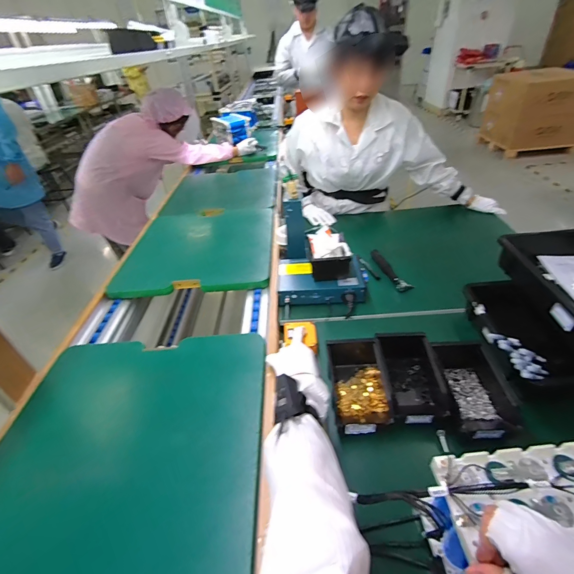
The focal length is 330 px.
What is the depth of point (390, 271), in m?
0.957
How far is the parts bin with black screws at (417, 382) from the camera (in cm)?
65.2
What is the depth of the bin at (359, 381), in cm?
65.4
